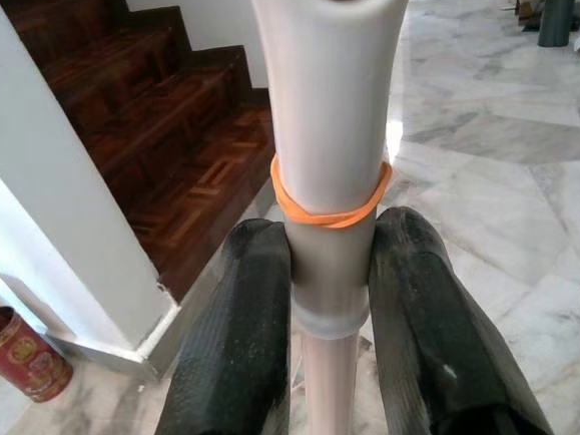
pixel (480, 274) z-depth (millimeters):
1027
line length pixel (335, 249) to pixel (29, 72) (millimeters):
800
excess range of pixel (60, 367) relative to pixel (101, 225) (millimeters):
166
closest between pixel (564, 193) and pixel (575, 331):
pixel (575, 331)
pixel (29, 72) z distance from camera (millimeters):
694
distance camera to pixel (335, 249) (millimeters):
85
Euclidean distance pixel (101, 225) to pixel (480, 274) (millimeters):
904
